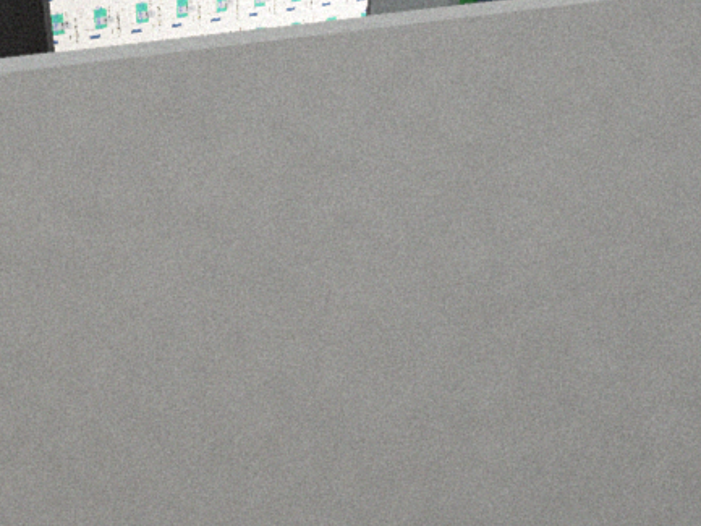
Input: which is nearer, the surface at (169, 23) or the surface at (23, 441)
A) the surface at (23, 441)
B) the surface at (169, 23)
Output: A) the surface at (23, 441)
Input: What's the range from the camera to the surface at (208, 26)?
A) 0.52 m
B) 2.40 m
C) 0.87 m
D) 1.44 m
Output: D) 1.44 m
Input: I want to know how far the surface at (169, 23) is from the surface at (269, 165).
A) 1.93 m
B) 0.91 m
Output: B) 0.91 m
Input: Check whether the distance from the camera to the surface at (700, 368) exceeds 1.4 m.
A) No
B) Yes
Output: A) No
